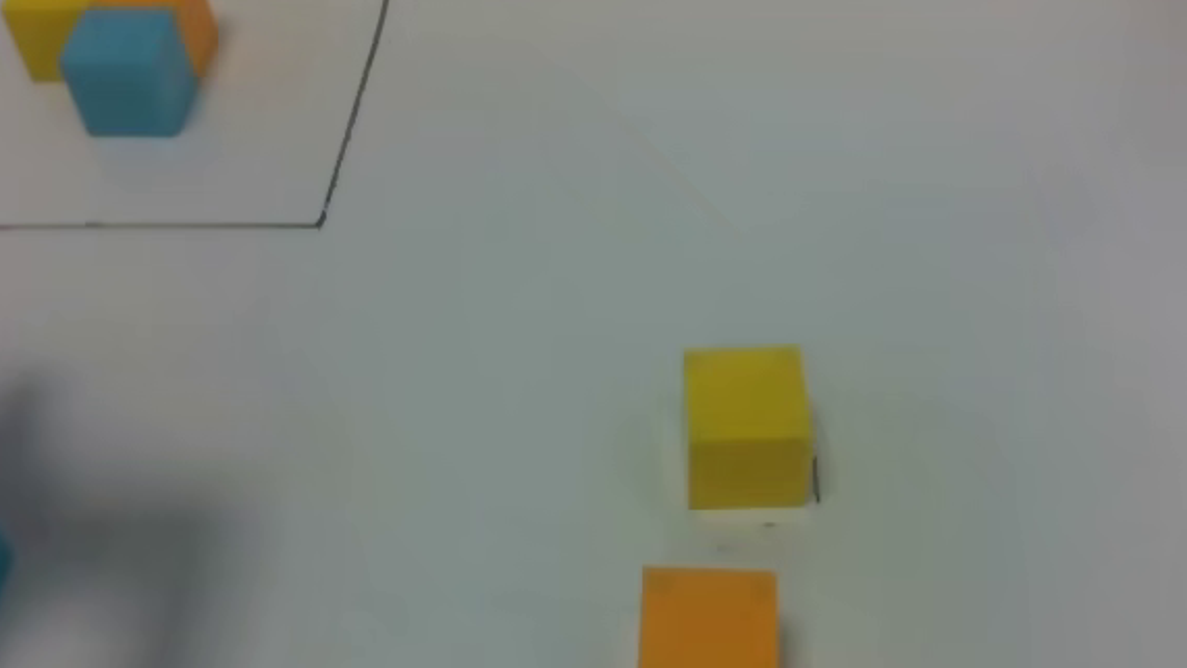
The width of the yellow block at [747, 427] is 0.04 m.
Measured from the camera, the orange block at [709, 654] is 0.36 m away.
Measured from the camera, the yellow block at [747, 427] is 0.41 m away.
